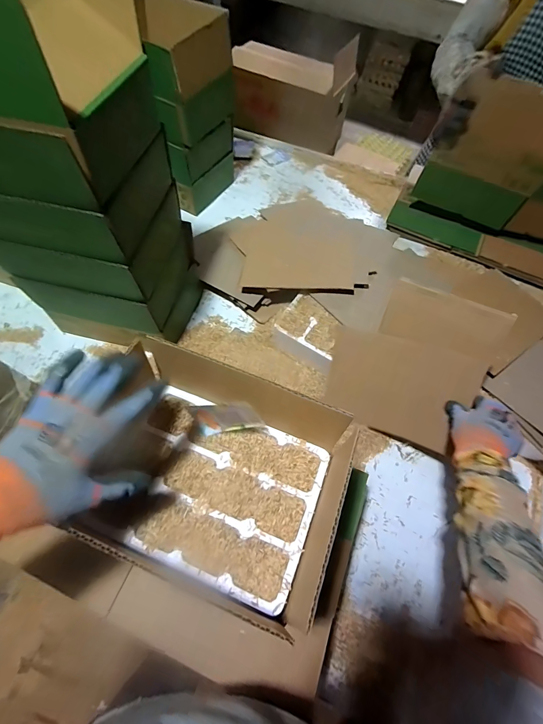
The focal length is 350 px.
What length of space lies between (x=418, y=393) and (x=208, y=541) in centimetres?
41.2

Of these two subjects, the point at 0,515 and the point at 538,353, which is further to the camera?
the point at 538,353

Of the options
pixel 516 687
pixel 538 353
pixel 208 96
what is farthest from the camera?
pixel 208 96

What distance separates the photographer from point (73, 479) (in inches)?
10.42

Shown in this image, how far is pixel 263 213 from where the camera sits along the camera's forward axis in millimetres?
951

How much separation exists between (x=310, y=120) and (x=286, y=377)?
163.5cm

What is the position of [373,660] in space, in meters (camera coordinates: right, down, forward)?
(0.150, 0.437, 0.508)

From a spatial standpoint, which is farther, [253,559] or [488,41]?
[488,41]

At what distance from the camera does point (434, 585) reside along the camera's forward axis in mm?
559

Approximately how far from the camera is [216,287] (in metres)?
0.79

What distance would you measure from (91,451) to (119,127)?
1.238 feet

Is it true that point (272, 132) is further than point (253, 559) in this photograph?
Yes

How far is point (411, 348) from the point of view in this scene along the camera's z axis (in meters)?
0.59

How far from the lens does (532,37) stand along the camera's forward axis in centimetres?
79.5

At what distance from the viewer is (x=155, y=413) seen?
440 mm

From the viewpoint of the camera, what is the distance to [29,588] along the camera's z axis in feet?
3.76

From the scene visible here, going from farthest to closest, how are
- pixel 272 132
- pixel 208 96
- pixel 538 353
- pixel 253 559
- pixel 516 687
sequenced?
pixel 272 132, pixel 208 96, pixel 538 353, pixel 253 559, pixel 516 687

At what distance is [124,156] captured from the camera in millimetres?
431

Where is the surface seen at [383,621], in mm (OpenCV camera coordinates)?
(172, 400, 535)

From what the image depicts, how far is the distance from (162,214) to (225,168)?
50.7cm

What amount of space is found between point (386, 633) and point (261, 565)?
12.55 inches

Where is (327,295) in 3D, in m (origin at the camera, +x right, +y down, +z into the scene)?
(0.119, -0.141, 0.740)

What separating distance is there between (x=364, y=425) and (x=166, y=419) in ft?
1.25
